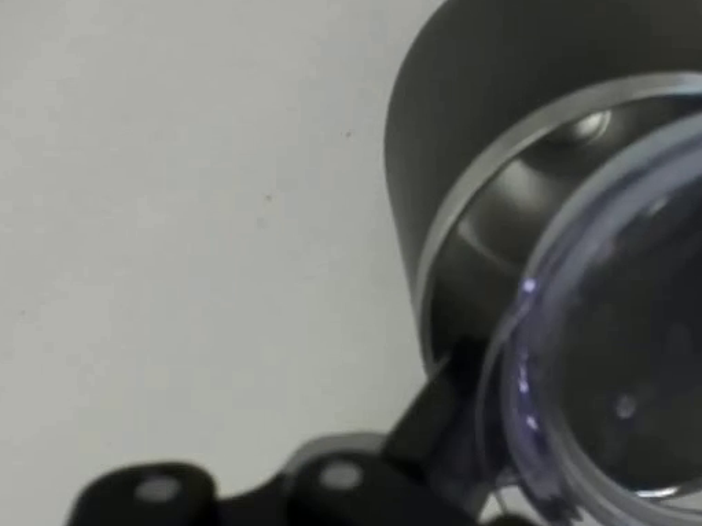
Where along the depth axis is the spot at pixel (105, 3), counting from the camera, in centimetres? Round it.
26 cm
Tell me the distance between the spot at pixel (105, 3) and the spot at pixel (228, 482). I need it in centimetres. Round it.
17 cm
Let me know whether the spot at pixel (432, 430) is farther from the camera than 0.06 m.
yes
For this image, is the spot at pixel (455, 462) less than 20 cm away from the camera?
yes
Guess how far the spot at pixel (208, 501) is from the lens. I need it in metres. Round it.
0.11 m
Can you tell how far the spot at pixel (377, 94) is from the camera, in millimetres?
264 mm
